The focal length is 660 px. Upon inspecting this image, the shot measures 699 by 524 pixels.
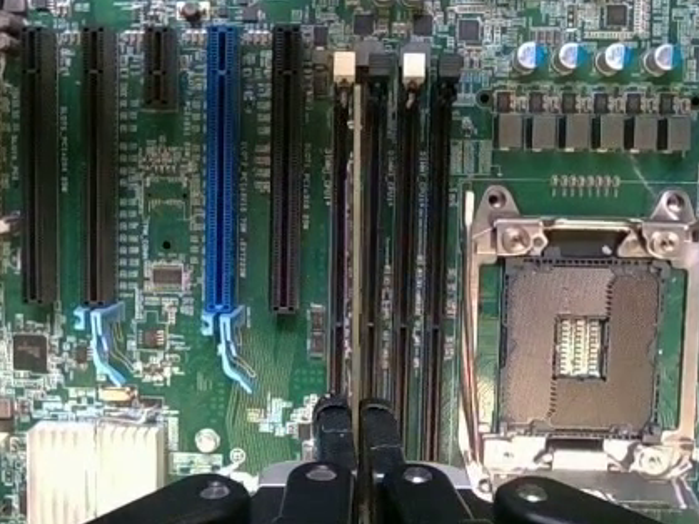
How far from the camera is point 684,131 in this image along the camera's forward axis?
20.8cm

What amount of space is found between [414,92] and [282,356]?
3.73 inches

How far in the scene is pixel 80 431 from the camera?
21.0 cm

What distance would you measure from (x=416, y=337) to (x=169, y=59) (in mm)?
120

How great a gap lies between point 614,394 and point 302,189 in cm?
12.1

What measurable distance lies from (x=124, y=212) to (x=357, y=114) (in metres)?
0.083

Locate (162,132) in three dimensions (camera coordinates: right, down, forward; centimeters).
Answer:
(-6.2, -4.3, 21.0)

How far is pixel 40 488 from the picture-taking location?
212mm

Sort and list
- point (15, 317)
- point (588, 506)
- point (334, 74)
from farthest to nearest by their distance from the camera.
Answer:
point (15, 317) > point (334, 74) > point (588, 506)

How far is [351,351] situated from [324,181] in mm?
56

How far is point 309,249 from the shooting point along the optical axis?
0.215 metres

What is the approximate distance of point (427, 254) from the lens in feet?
0.702

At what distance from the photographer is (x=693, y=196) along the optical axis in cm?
21.7

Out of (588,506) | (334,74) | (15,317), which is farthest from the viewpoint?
(15,317)

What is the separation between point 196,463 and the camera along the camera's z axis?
0.223m

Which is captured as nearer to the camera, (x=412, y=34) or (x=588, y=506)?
(x=588, y=506)

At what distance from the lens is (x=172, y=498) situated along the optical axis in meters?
0.098

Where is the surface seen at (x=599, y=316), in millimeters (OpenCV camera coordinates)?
(80, 17, 218)

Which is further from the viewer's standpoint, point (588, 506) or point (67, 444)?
point (67, 444)

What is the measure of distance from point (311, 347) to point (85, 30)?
125 millimetres

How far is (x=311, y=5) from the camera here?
207 millimetres

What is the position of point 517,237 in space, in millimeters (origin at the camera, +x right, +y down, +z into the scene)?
(53, -8, 211)
